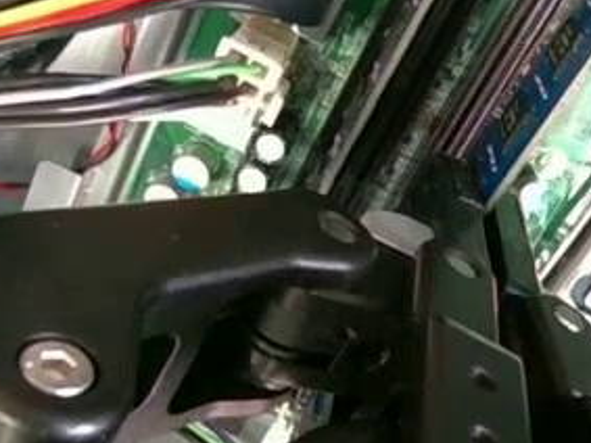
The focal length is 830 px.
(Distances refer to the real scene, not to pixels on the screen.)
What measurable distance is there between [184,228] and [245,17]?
78 mm

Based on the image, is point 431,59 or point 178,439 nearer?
point 431,59

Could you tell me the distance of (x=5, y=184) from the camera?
0.21 metres

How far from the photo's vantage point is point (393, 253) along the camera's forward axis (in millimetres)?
125

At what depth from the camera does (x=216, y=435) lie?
0.717ft

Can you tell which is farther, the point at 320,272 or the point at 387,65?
the point at 387,65

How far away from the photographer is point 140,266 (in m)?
0.09

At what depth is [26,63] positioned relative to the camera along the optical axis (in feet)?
0.44

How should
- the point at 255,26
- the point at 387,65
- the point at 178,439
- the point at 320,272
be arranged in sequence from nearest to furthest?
1. the point at 320,272
2. the point at 387,65
3. the point at 255,26
4. the point at 178,439

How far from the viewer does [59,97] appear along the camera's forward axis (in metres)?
0.13

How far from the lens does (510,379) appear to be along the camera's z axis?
0.317 ft

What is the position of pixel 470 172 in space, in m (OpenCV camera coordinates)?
(0.036, -0.010, 0.167)

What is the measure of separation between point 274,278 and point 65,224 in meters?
0.03

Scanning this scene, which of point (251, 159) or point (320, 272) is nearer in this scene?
point (320, 272)

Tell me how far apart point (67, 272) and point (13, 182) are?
13.4cm

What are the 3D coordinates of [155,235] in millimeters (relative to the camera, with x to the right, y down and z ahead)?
(-16, 2, 99)

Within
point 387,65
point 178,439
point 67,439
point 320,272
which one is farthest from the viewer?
point 178,439

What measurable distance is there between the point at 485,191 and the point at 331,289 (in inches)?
2.37

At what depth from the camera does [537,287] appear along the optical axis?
13.5cm

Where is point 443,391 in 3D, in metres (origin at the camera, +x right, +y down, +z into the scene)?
(0.016, 0.019, 0.089)

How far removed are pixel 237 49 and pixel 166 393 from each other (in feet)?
0.23

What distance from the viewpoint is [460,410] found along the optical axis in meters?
0.09

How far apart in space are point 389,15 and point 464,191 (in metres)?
0.04
